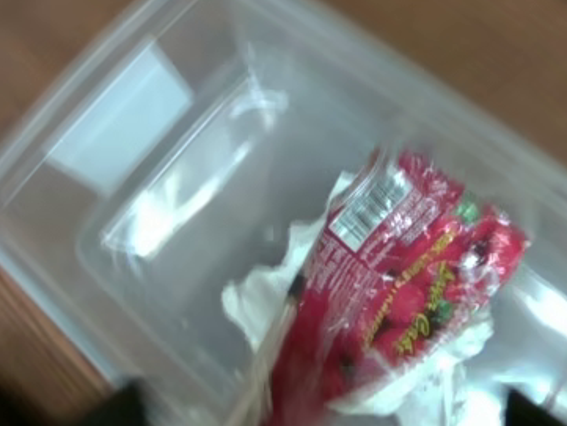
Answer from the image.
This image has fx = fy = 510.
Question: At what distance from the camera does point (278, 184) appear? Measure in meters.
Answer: approx. 0.335 meters

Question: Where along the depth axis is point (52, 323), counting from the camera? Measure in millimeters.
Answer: approx. 344 millimeters

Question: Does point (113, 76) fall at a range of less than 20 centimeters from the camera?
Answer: no

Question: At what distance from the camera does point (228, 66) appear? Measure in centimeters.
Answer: approx. 34.8 centimeters

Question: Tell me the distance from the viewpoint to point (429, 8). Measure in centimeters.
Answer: approx. 35.4 centimeters

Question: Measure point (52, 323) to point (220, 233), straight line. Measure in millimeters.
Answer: approx. 125 millimeters

